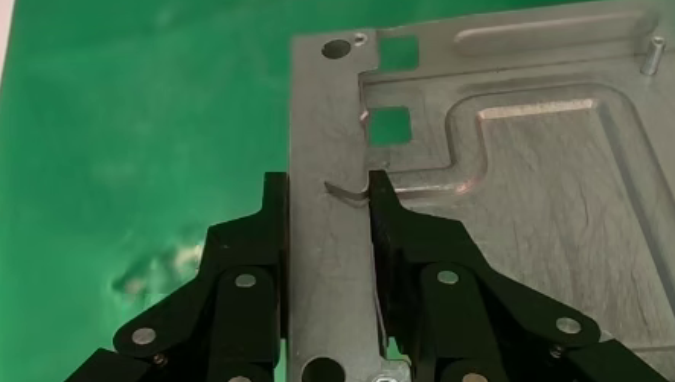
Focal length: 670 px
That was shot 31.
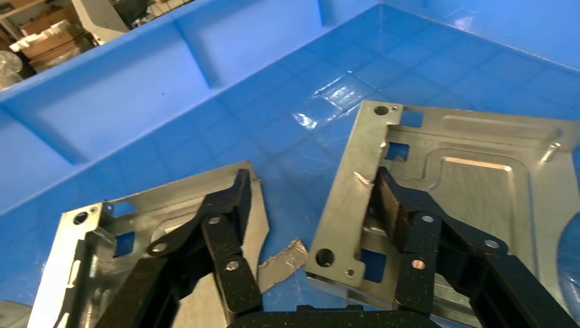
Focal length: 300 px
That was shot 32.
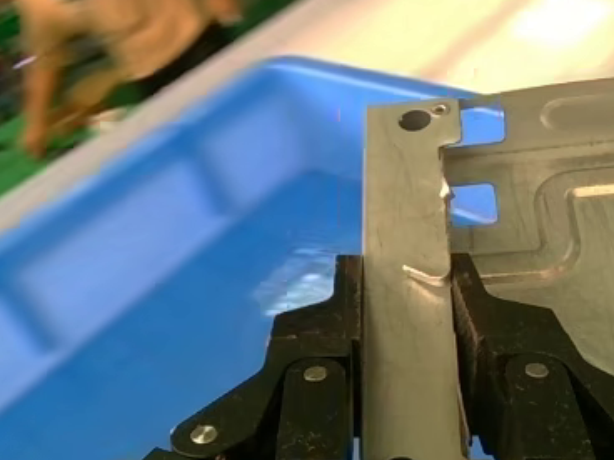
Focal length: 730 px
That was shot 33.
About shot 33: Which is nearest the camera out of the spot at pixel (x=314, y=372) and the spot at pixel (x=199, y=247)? spot at pixel (x=314, y=372)
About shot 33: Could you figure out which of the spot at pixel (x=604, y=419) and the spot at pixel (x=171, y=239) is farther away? spot at pixel (x=171, y=239)
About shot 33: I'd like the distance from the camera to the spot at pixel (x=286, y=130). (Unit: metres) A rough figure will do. 0.43
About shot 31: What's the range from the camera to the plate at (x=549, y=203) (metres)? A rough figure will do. 0.18
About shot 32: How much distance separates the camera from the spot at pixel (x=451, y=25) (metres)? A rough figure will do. 0.27
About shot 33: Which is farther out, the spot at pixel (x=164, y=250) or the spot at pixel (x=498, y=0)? spot at pixel (x=498, y=0)
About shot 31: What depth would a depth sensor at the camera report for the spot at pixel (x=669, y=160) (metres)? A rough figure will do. 0.18
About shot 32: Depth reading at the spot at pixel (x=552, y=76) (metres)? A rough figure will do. 0.22
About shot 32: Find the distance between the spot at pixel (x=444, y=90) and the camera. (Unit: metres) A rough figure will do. 0.23
